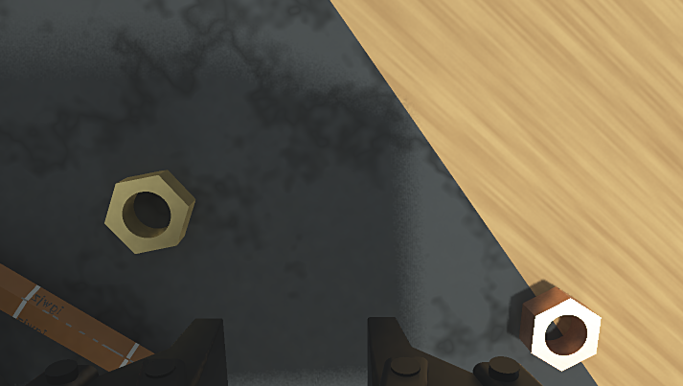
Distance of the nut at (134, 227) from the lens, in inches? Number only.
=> 5.1
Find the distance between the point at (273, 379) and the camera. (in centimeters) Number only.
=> 14.4
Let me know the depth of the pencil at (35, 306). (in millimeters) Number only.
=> 128
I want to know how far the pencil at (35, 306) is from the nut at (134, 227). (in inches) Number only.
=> 1.1
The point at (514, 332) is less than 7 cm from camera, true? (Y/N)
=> N.
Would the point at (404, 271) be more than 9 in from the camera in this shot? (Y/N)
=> N.
